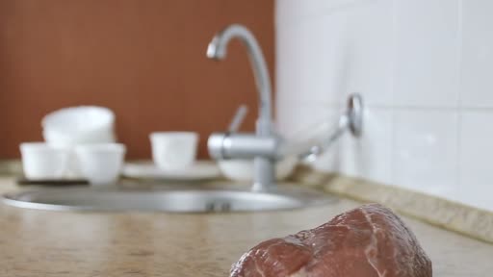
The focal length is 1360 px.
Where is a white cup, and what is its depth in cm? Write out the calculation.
Location: (101, 162)
Edges: (78, 162), (123, 161)
Apparent size = sqrt((123 - 78)**2 + (162 - 161)**2) = 45 px
Real size ~ 8.0 cm
Depth = focal length * real size / apparent size = 1360 * 8.0 / 45 = 241.8 cm
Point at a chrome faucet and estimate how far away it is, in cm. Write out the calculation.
Location: (265, 130)
Edges: (209, 43), (307, 161)
Apparent size = sqrt((307 - 209)**2 + (161 - 43)**2) = 153 px
Real size ~ 25.8 cm
Depth = focal length * real size / apparent size = 1360 * 25.8 / 153 = 229.3 cm
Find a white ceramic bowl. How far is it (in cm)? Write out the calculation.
Location: (248, 168)
Edges: (220, 169), (296, 165)
Apparent size = sqrt((296 - 220)**2 + (169 - 165)**2) = 76 px
Real size ~ 14.0 cm
Depth = focal length * real size / apparent size = 1360 * 14.0 / 76 = 250.5 cm
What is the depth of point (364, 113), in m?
2.219
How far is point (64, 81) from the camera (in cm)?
268.3
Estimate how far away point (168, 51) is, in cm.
271.9
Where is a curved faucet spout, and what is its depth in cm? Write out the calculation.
Location: (257, 68)
Edges: (228, 26), (272, 133)
Apparent size = sqrt((272 - 228)**2 + (133 - 26)**2) = 116 px
Real size ~ 19.7 cm
Depth = focal length * real size / apparent size = 1360 * 19.7 / 116 = 231.0 cm
